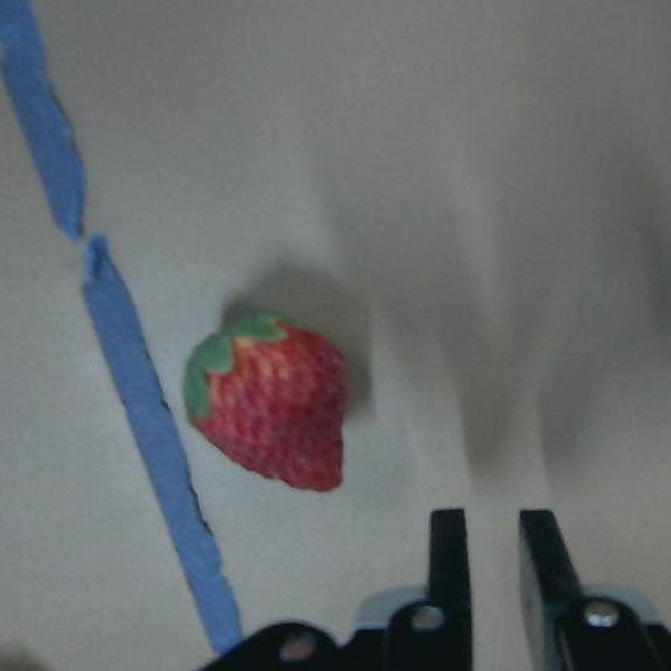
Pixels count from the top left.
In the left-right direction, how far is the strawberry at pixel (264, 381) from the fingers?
Left by 4.5 centimeters.
